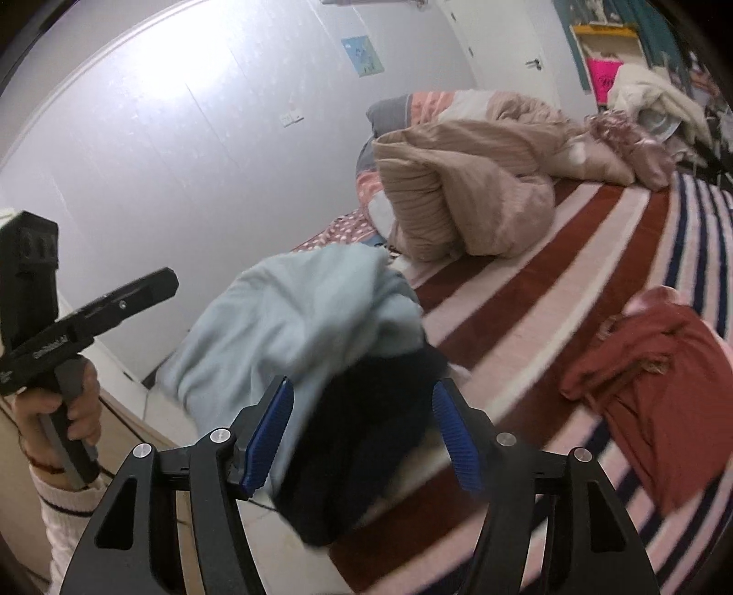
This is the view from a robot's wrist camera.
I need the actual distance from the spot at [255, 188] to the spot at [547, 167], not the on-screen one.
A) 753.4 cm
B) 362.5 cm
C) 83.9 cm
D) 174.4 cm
D
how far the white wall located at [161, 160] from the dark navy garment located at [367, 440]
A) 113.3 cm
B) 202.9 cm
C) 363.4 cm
B
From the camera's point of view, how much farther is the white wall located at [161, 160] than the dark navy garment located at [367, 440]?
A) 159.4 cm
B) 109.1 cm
B
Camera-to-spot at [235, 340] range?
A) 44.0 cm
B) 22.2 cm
B
